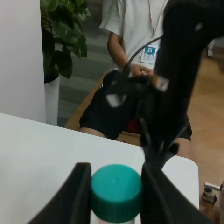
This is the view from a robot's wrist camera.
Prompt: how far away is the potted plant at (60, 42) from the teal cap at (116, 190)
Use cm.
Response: around 137.0 centimeters

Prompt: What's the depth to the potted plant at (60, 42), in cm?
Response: around 140.0 centimeters

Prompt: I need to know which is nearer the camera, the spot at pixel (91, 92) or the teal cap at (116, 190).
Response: the teal cap at (116, 190)

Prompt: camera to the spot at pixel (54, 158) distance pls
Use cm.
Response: around 62.4 centimeters

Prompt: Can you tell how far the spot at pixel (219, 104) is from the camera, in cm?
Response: around 246.3 centimeters

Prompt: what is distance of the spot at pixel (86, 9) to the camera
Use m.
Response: around 1.438 meters

